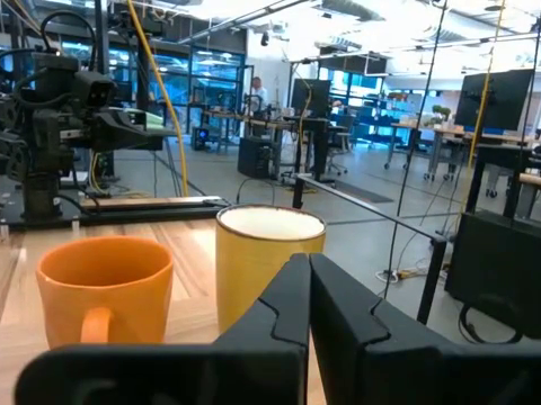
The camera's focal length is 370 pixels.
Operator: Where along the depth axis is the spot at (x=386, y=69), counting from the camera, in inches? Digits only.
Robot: 211.7
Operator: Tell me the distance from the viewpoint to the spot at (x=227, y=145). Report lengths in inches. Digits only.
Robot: 233.5
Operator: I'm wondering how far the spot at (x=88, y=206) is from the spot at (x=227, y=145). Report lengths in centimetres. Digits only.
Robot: 527.9
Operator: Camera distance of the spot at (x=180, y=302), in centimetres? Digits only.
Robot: 39.4
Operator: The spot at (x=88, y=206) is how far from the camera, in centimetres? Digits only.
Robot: 74.4
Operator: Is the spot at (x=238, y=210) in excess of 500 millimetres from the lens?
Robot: nope
